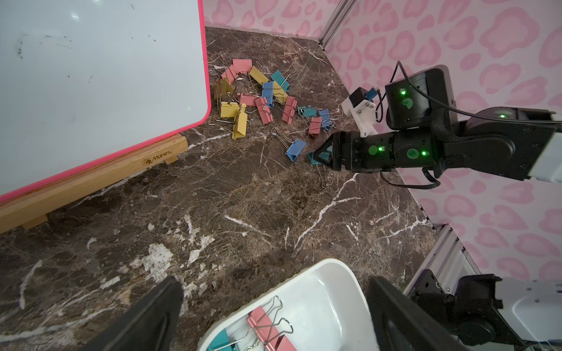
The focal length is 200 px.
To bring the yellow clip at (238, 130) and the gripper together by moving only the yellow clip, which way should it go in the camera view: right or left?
right

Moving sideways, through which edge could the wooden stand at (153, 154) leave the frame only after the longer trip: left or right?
right

